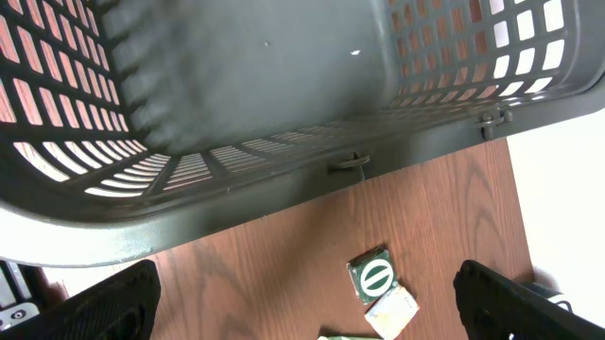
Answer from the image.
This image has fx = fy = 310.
Comparing how far the spot at pixel 314,24 and the spot at pixel 550,105 are from the camera, the nearer is the spot at pixel 550,105.
The camera is separated from the spot at pixel 320,65 by 41.1 centimetres.
The scene depth at the spot at pixel 295,175 is 14.6 centimetres.
In camera coordinates, the spot at pixel 180,297 has a depth of 39.6 centimetres.
